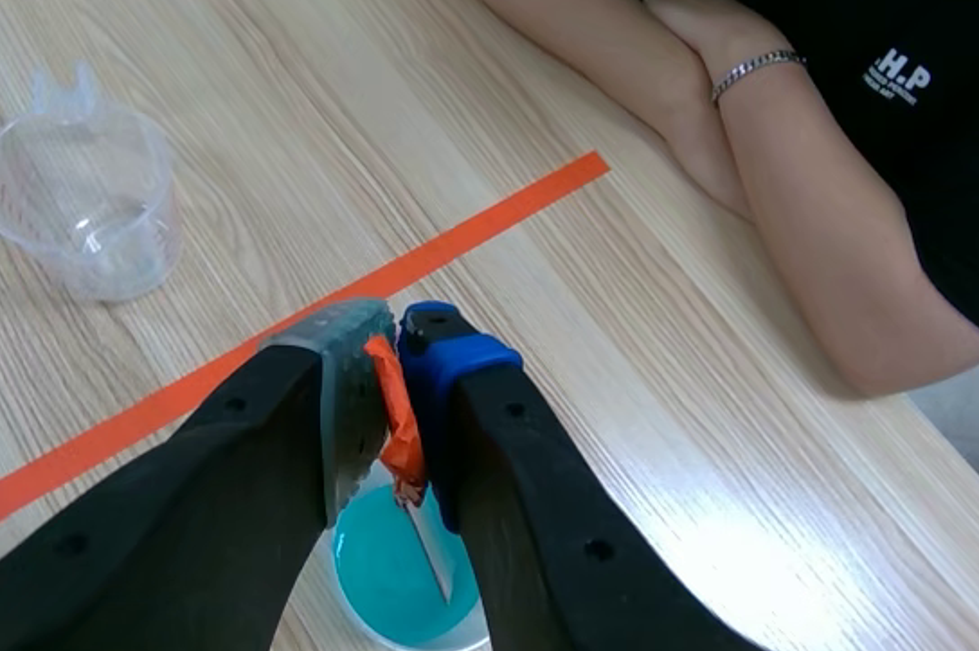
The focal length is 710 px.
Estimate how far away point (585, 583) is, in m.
0.062
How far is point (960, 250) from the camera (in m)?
0.395
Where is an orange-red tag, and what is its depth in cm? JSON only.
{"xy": [404, 459], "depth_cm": 10.5}
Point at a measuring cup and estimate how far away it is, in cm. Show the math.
Location: (76, 175)
Edges: (35, 257), (147, 118)
Apparent size = sqrt((147 - 35)^2 + (257 - 118)^2) = 179 px
Real size: about 9.5 cm
Distance = focal length * real size / apparent size = 710 * 9.5 / 179 = 37.7 cm
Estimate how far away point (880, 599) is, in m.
0.422
